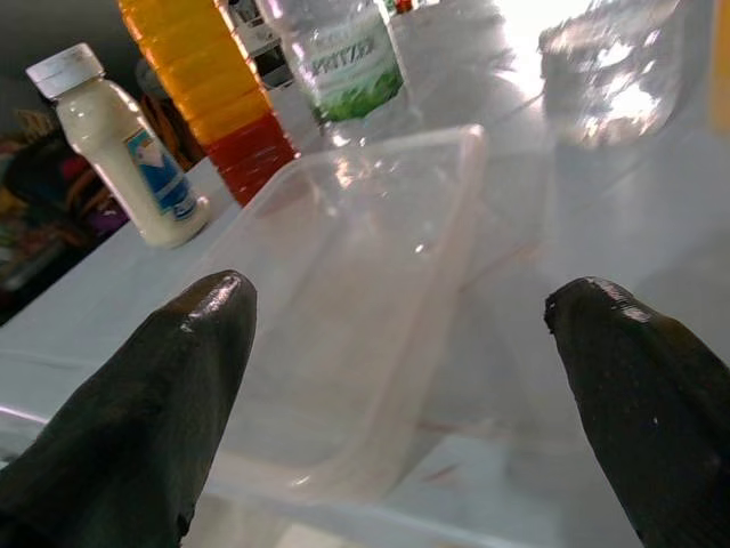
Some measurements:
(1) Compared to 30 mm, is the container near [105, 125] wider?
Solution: Yes.
